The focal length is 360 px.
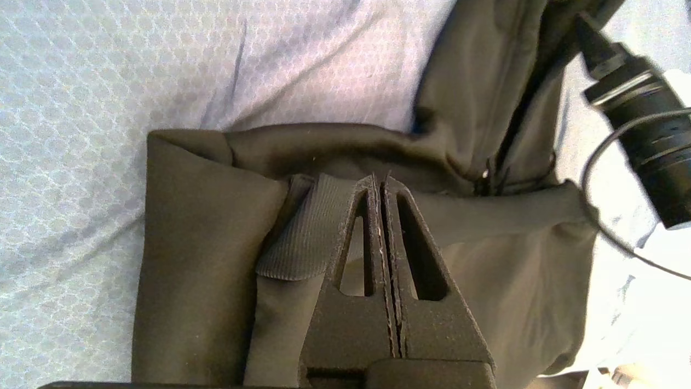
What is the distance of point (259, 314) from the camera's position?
201 mm

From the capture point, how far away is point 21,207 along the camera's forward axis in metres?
0.161

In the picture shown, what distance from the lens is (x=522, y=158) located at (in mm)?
383

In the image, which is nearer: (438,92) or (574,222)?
(438,92)

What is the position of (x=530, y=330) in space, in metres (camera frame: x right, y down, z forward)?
(0.214, 0.157, 0.407)

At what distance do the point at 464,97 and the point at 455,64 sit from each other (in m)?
0.028

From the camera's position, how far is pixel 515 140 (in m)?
0.359

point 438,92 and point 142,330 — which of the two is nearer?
point 142,330

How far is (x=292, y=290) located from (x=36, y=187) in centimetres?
12.9

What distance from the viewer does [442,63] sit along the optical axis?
295 millimetres

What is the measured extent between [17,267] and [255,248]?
107 mm

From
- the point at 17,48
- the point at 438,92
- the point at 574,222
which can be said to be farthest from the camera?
the point at 574,222

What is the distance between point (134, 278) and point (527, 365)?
422mm

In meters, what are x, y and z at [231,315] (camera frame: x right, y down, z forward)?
(-0.062, 0.066, 0.193)

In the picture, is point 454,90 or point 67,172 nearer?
point 67,172

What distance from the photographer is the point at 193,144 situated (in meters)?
0.175

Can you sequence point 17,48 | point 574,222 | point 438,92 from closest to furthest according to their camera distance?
point 17,48, point 438,92, point 574,222

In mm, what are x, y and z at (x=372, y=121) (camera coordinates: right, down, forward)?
(21, -56, 280)

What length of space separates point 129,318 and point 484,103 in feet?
1.037

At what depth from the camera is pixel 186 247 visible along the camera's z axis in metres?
0.167

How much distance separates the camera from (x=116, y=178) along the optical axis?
0.182 meters

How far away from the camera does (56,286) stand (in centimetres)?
17.5

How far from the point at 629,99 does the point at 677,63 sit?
0.591 m
